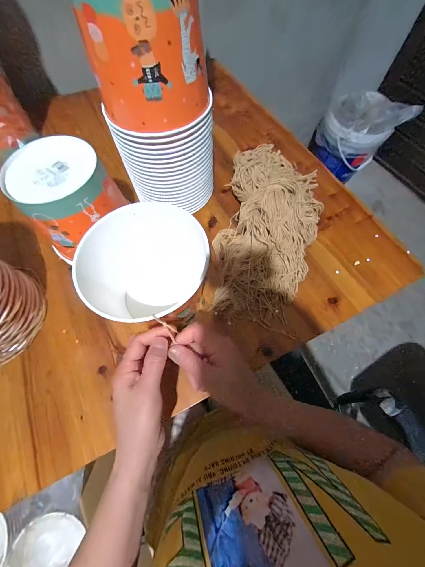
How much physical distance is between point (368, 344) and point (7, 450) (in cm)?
124.1

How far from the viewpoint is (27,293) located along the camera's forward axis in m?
0.369

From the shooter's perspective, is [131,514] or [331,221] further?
[331,221]

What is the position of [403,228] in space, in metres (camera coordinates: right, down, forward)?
(1.234, -0.355, 1.471)

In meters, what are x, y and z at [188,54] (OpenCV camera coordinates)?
(-0.028, -0.265, 0.264)

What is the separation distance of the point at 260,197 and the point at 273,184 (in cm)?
3.4

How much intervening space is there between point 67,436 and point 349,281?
0.507 meters

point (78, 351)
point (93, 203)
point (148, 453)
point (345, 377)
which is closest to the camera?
point (148, 453)

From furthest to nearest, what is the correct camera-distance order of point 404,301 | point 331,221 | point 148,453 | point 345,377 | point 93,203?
point 404,301 → point 345,377 → point 331,221 → point 93,203 → point 148,453

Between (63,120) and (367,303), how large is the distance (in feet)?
2.715

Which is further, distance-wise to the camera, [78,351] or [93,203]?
[78,351]

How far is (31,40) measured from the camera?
0.541 metres

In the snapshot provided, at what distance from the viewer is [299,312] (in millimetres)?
380

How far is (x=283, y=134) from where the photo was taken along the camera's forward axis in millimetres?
560

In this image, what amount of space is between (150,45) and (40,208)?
0.764ft

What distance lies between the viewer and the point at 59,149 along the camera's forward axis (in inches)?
13.39

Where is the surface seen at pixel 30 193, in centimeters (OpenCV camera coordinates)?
(-24.8, -12.4, 31.1)

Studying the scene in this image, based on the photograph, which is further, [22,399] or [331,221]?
[331,221]

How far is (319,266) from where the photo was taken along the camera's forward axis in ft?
1.363

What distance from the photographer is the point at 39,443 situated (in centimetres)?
32.0

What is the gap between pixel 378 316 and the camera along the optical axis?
3.483 feet

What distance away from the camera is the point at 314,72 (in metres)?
1.140

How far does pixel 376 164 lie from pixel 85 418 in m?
1.836
